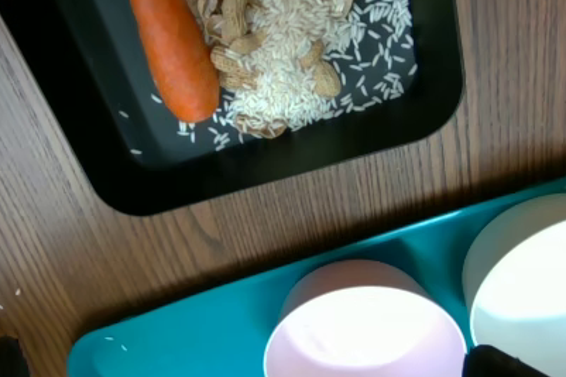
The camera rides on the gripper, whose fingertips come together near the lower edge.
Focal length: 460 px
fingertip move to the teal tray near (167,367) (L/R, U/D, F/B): 6.0 cm to the left, then 19.6 cm down, then 18.6 cm forward
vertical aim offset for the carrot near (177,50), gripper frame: 4.1 cm up
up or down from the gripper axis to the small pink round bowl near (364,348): down
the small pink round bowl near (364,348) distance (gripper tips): 25.3 cm
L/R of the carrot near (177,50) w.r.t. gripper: left
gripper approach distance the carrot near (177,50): 15.4 cm
